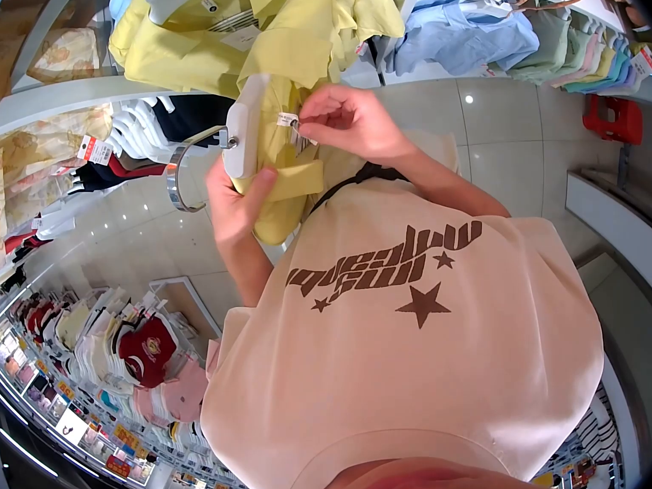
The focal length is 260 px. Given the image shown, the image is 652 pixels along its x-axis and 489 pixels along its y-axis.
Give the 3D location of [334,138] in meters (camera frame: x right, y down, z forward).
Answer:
(0.011, -0.118, 0.277)

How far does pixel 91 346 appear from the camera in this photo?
44.44 inches

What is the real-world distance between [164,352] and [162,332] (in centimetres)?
15.5

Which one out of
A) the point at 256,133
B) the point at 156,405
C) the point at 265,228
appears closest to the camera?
the point at 256,133

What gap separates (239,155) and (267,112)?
8.7 cm

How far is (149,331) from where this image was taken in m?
1.467

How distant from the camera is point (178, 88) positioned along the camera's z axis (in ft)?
1.492

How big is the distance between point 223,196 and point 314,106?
15.1 cm

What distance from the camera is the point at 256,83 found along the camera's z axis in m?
0.205

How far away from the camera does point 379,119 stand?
26.9 centimetres

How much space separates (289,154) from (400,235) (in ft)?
0.606

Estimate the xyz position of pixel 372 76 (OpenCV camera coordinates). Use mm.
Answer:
(254, -886, 1164)

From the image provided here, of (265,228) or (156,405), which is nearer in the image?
(265,228)

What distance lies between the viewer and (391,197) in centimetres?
34.3

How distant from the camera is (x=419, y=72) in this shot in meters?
1.100

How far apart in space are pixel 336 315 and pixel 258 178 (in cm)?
15.9

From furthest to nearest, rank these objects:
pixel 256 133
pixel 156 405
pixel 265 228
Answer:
pixel 156 405
pixel 265 228
pixel 256 133

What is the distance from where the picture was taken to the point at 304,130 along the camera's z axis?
0.282 metres

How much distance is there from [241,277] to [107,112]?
1.410 ft

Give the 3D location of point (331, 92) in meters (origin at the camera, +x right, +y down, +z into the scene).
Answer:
(0.008, -0.176, 0.265)

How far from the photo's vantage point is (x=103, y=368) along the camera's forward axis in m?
1.161

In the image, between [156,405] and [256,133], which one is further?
[156,405]
